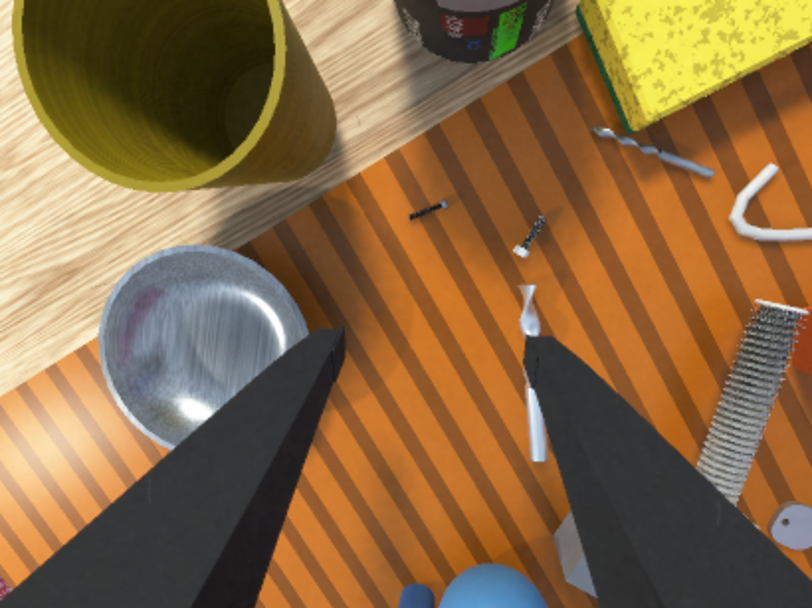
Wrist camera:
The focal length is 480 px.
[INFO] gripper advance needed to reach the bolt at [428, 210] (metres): 0.081
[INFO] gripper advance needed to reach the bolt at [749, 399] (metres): 0.029
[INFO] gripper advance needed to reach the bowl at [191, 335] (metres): 0.073
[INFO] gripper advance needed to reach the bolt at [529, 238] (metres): 0.074
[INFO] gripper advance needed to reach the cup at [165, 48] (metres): 0.058
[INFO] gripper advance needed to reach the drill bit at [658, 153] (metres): 0.079
